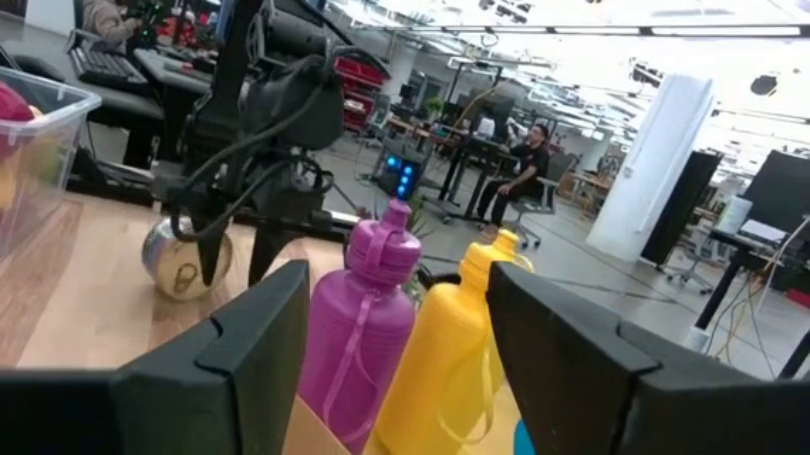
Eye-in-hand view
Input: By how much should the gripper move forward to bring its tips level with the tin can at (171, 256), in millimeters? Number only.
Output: 323
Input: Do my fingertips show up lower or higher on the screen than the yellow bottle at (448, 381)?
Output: higher
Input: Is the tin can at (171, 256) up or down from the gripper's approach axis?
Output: down
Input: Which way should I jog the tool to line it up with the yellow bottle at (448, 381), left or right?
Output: right
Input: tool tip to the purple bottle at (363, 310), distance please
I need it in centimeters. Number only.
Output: 18.7
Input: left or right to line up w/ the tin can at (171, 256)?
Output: left
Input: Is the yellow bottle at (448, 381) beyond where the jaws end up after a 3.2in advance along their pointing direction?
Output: yes
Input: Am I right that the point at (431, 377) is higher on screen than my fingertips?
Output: no
